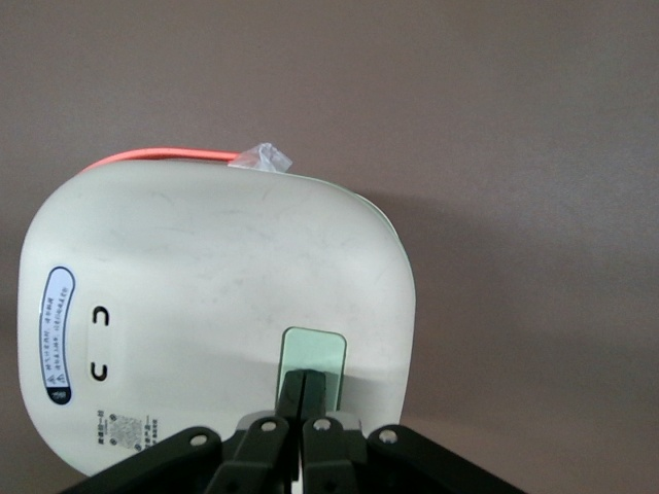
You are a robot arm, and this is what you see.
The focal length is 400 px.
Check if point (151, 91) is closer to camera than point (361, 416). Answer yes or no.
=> No.
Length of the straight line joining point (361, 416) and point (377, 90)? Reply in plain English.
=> About 25.0 cm apart.
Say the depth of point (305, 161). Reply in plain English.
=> The camera is 33.2 cm from point (305, 161).
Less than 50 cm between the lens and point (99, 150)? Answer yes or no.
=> Yes.
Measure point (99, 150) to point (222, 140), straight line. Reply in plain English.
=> I get 12.1 cm.
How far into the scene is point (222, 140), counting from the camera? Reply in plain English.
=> Somewhere near 34.1 cm.
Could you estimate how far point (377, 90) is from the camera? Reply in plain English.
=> Around 31.6 cm.
